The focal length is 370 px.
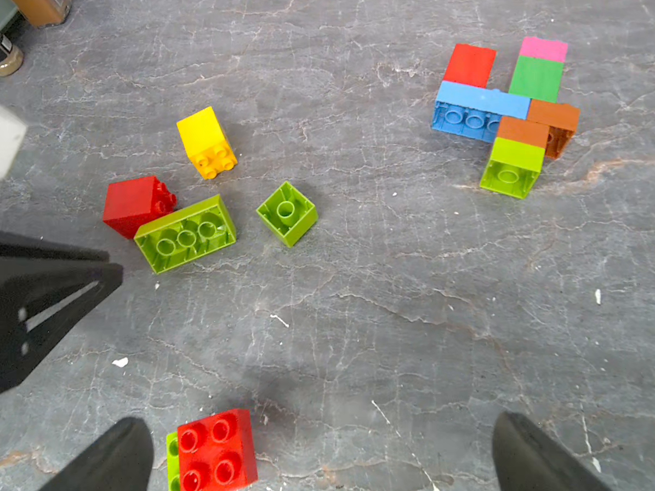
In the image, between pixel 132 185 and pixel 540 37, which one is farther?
pixel 540 37

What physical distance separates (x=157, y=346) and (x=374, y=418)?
15.7cm

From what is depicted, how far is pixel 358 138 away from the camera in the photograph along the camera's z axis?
1.010 ft

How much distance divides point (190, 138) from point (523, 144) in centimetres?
24.8

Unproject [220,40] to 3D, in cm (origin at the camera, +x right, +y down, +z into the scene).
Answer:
(-11.5, -20.4, 37.8)

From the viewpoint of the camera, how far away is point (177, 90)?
14.10 inches

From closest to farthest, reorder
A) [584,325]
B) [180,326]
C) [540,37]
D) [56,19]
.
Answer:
1. [584,325]
2. [180,326]
3. [540,37]
4. [56,19]

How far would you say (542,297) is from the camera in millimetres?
243

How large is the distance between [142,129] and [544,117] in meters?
0.342

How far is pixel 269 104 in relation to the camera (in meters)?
0.335

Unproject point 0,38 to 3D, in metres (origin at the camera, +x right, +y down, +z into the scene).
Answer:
(-0.355, -0.210, 0.381)

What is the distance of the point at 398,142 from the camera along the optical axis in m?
0.301

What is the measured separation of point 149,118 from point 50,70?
0.160 meters

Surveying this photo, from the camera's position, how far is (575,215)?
0.853 ft

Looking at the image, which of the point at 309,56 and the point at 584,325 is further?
the point at 309,56

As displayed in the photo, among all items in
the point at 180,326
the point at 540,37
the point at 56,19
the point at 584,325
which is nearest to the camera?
the point at 584,325

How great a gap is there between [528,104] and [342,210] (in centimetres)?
15.1

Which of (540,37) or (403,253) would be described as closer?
(403,253)

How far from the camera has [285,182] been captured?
272 mm

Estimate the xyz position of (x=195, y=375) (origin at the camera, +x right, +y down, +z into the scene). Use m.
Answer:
(-0.090, 0.081, 0.253)

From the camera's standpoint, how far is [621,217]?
255 millimetres

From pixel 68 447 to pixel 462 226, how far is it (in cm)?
30.2

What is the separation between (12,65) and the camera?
39.8cm
